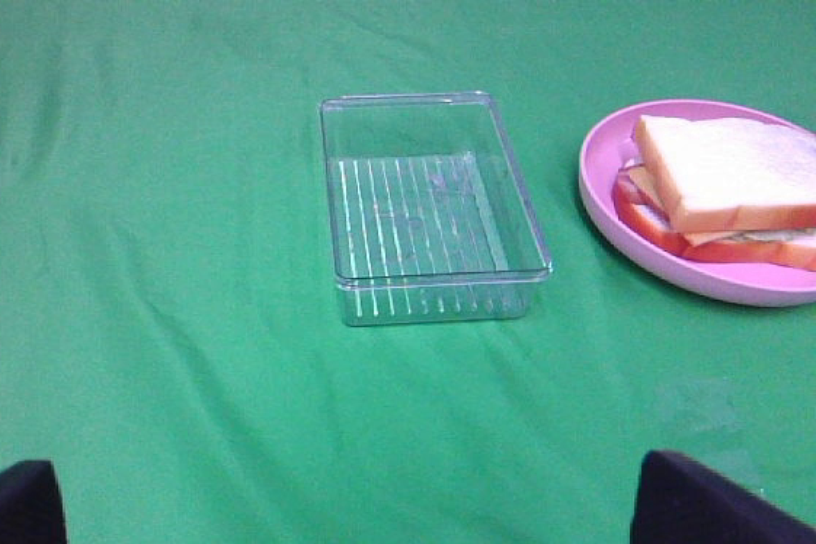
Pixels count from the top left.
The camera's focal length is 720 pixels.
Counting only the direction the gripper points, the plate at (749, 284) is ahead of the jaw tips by 12.8 in.
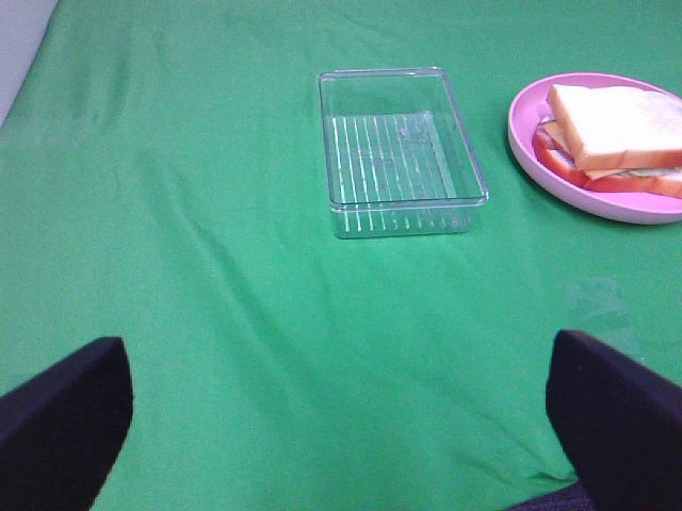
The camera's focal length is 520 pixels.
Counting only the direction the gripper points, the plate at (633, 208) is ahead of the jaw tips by 12.8 in.
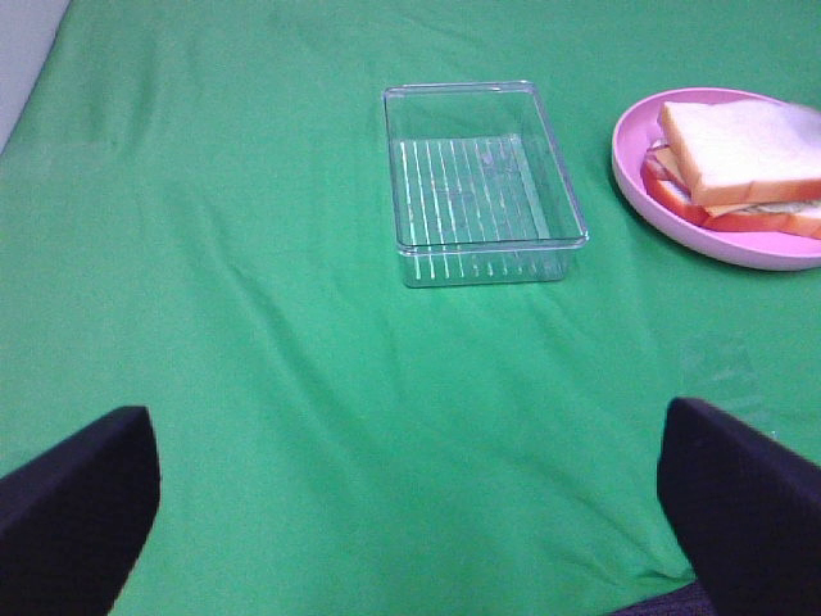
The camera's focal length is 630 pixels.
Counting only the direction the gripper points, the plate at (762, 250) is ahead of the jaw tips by 12.8 in.
